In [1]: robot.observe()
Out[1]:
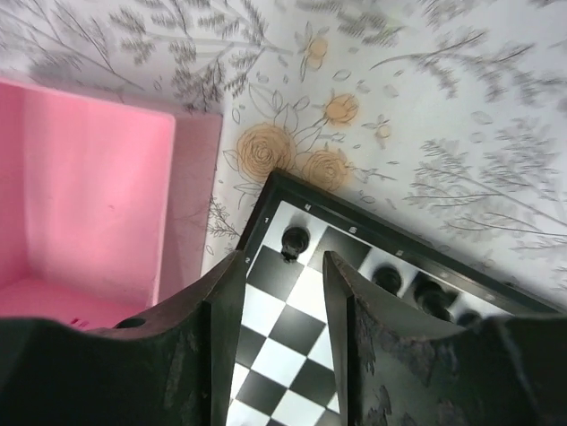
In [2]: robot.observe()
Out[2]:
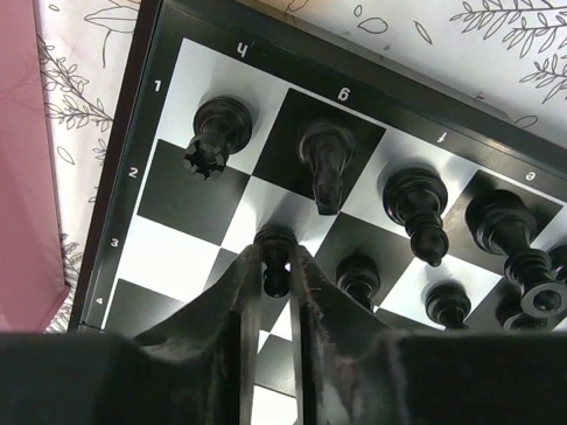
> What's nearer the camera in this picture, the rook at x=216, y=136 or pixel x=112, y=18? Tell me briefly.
I'd say the rook at x=216, y=136.
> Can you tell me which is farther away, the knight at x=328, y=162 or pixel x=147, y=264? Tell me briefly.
It would be pixel x=147, y=264.
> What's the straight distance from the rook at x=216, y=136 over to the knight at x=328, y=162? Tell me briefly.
~3.0 centimeters
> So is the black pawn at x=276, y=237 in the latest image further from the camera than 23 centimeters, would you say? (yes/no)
no
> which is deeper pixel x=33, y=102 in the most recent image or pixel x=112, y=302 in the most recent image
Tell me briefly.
It would be pixel x=112, y=302 in the most recent image.
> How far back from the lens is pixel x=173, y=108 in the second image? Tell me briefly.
Roughly 13.7 centimeters.
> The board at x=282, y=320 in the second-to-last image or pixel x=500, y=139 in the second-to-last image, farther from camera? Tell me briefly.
The farther one is the board at x=282, y=320 in the second-to-last image.
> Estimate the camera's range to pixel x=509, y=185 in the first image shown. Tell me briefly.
I'd estimate 21.2 centimeters.
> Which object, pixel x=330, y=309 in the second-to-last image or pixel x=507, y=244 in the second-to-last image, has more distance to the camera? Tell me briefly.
I'd go with pixel x=507, y=244 in the second-to-last image.
